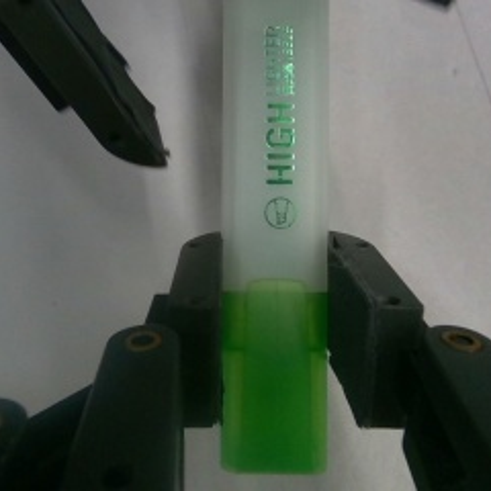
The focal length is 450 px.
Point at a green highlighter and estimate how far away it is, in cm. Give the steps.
Position in the image: (275, 29)
Opposite edges: (224, 236), (327, 236)
Apparent span = 327 - 224 = 103 px
True span ≈ 1.9 cm
Distance = focal length × true span / apparent span = 450 × 1.9 / 103 = 8.3 cm
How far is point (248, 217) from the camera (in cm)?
8.3
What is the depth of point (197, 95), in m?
0.147
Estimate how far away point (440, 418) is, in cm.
6.0
